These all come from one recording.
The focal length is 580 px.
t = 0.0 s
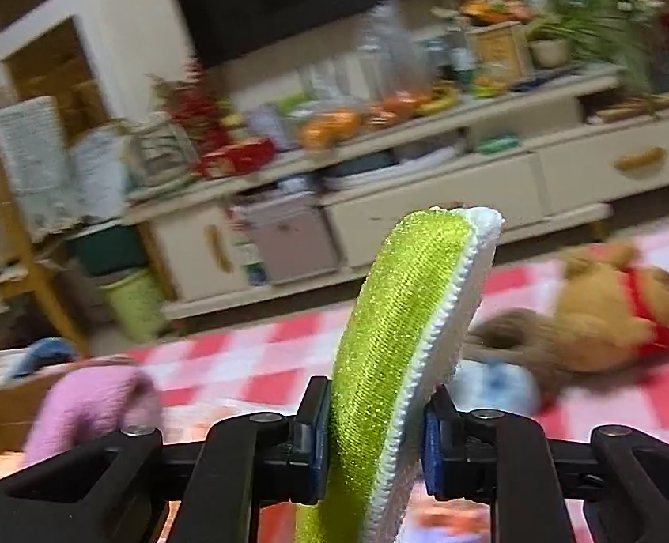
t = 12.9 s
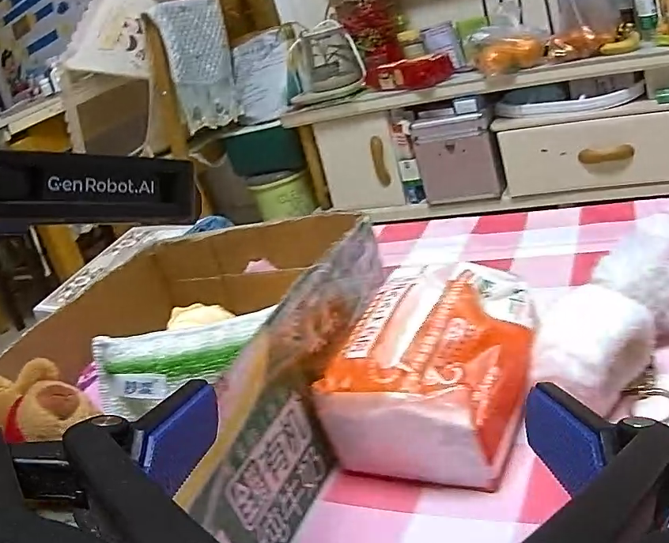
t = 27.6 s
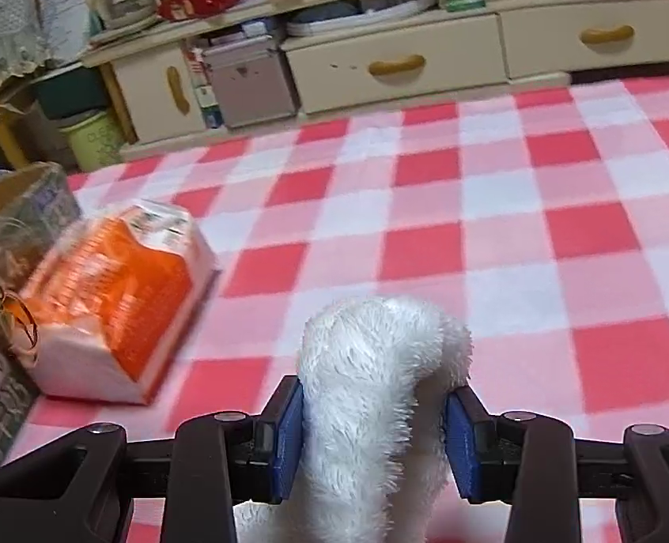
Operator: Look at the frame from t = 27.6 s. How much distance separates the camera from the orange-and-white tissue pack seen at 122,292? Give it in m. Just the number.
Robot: 0.3
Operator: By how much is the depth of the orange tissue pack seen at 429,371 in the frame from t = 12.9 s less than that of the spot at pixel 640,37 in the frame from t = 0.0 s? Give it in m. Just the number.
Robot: 0.9
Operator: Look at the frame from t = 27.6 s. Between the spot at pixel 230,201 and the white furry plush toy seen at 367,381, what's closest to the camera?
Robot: white furry plush toy seen at 367,381
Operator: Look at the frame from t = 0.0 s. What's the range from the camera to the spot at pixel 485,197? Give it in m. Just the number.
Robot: 1.3
